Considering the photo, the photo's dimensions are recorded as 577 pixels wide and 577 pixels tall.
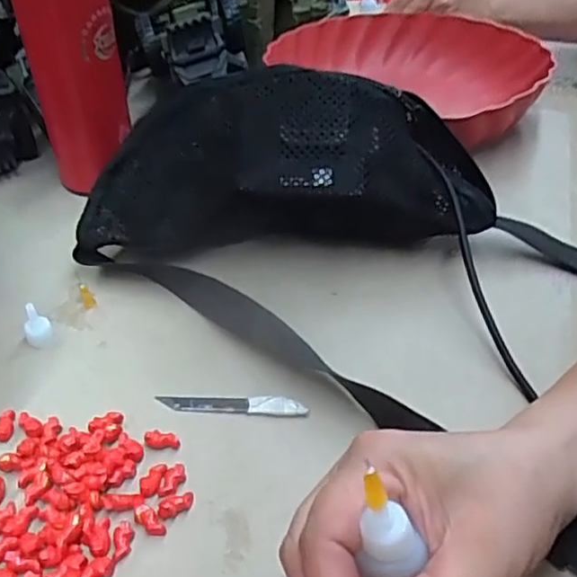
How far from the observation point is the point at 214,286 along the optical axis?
14.99 inches

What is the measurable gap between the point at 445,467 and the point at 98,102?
0.39 metres

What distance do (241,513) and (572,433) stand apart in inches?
5.77

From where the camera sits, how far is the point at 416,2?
0.68m

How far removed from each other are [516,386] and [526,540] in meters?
0.15

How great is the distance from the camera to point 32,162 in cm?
54.6

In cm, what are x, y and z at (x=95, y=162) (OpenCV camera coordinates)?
(-16.3, -10.4, 52.5)

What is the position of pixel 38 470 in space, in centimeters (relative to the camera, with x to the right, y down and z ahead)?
(-12.4, 9.0, 29.3)

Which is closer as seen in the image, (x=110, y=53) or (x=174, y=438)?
(x=174, y=438)

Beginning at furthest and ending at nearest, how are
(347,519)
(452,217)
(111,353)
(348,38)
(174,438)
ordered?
1. (348,38)
2. (452,217)
3. (111,353)
4. (174,438)
5. (347,519)

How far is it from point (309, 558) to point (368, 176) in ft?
0.81

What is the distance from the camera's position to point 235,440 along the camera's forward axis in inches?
12.58

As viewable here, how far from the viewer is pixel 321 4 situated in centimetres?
73.8

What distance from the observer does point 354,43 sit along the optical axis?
2.206 ft

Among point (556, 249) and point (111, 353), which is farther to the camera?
point (556, 249)

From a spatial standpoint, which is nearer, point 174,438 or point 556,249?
point 174,438

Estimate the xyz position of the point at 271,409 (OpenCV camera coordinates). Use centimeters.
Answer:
(-0.9, 6.6, 33.2)

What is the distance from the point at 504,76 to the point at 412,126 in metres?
0.28

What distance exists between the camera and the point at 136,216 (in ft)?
1.31

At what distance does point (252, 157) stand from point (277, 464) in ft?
0.61

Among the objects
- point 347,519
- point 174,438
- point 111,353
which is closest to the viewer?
point 347,519

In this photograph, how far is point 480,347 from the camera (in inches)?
14.74

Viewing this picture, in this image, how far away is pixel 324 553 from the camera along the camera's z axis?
202mm
